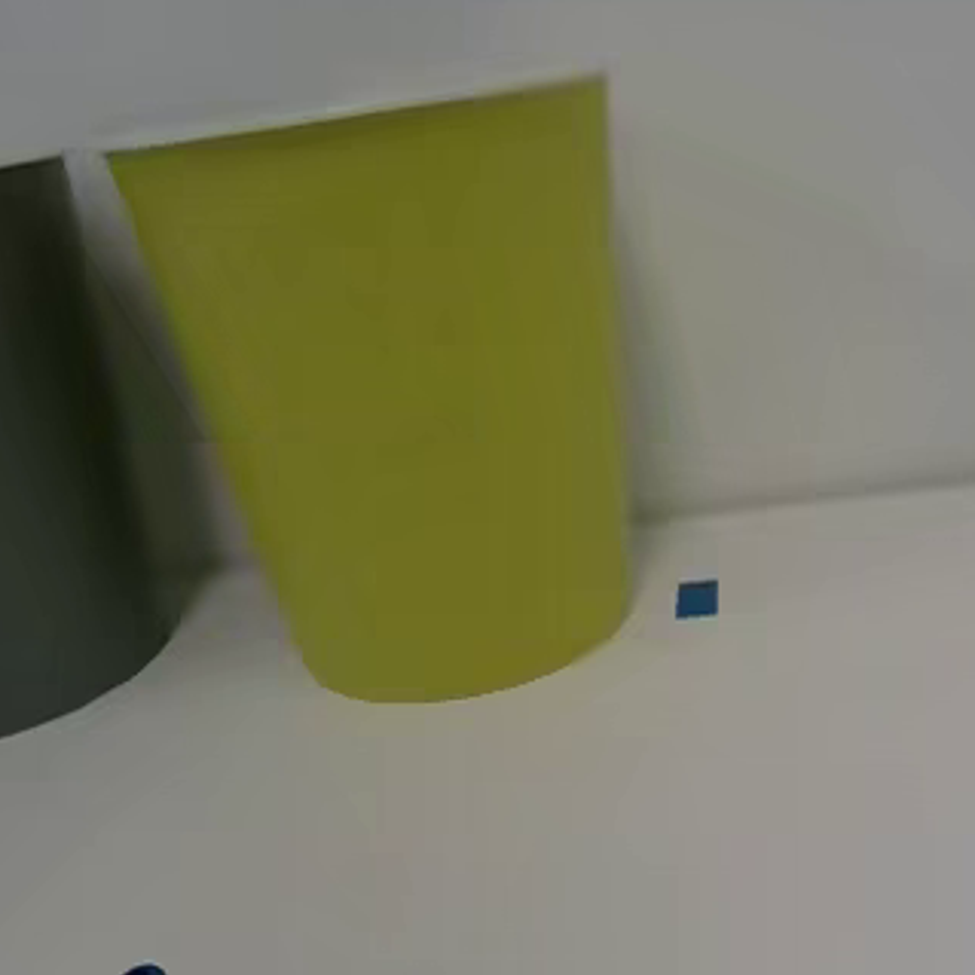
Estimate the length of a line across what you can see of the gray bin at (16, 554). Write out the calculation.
True size ≈ 23.5 cm
Opposite edges: (27, 166), (27, 725)
Size in pixels = 725 − 166 = 559 px
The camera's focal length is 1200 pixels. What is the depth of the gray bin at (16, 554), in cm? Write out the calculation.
Distance = focal length × true size ÷ size in pixels = 1200 × 23.5 ÷ 559 = 50.4 cm
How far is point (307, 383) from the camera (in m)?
0.435
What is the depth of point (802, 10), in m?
0.540
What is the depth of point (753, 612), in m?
0.541
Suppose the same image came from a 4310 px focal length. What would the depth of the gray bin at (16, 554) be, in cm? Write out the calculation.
Distance = focal length × true size ÷ size in pixels = 4310 × 23.5 ÷ 559 = 181.2 cm
